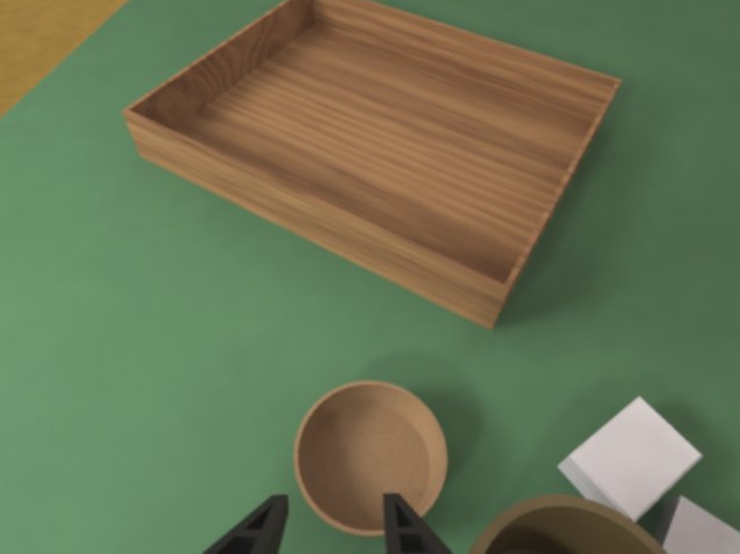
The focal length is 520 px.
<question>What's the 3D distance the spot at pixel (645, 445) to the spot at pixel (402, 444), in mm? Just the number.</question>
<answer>96</answer>
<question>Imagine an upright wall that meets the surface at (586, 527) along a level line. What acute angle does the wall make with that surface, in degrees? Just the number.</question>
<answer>3</answer>
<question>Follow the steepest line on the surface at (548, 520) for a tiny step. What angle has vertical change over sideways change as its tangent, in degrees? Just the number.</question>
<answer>86</answer>
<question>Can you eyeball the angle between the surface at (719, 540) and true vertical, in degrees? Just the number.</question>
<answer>90</answer>
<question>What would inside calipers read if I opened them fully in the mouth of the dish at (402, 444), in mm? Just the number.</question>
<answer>55</answer>
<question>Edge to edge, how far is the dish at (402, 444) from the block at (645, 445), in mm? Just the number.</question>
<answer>49</answer>
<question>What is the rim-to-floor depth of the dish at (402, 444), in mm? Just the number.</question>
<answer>15</answer>
